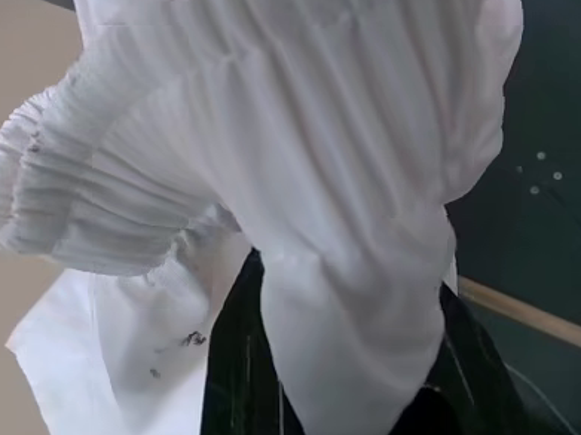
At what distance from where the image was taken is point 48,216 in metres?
0.081

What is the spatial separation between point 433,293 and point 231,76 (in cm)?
3.5

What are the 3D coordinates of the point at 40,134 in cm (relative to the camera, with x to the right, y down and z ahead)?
(-3.3, -1.1, 7.6)

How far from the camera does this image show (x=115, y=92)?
0.070 metres

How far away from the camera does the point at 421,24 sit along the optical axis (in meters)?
0.070

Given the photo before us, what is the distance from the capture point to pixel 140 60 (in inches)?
2.73

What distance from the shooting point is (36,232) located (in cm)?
8.2

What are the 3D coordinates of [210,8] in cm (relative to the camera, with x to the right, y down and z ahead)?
(-0.9, -2.5, 6.8)

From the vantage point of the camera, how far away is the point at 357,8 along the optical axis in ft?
0.221

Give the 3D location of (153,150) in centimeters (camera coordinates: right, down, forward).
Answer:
(-1.8, -0.9, 7.4)

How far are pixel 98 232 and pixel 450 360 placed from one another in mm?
53

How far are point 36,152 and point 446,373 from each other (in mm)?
59

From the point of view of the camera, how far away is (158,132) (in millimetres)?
72

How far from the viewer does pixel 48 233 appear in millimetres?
83

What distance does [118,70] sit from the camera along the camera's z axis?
6.9 centimetres
